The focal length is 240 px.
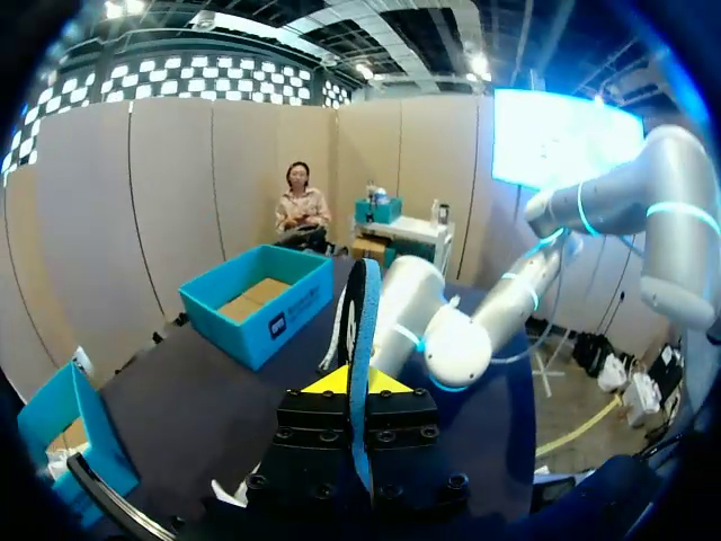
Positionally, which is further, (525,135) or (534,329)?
(534,329)

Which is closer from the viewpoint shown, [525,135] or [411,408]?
[411,408]

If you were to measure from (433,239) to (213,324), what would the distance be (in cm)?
146.1

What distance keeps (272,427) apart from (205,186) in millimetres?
1929

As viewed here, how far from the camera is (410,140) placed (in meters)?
1.903

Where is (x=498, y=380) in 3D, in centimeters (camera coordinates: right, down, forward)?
(34.2, 25.6, 47.0)

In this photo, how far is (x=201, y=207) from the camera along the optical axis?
1.608 m

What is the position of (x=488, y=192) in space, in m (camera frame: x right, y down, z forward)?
(1.057, -0.680, 1.651)

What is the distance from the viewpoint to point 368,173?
7.623ft

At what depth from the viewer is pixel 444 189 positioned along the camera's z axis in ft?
6.248

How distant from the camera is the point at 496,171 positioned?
1.272 metres

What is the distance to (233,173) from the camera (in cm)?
178.7

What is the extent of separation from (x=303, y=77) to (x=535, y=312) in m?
6.890

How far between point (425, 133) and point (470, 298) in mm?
1673

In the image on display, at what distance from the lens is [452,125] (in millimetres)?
1604

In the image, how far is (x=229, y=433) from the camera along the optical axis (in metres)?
0.335

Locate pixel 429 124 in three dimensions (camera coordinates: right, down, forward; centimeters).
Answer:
(62.6, -132.8, 172.6)

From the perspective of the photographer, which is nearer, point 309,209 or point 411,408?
point 411,408

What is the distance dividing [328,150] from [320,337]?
7.915ft

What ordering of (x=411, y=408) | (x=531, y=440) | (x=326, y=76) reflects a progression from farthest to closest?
(x=326, y=76)
(x=531, y=440)
(x=411, y=408)

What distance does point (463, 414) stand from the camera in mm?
401

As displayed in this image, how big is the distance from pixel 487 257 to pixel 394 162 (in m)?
1.229

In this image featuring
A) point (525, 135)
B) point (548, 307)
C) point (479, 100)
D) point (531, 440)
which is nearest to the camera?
point (531, 440)
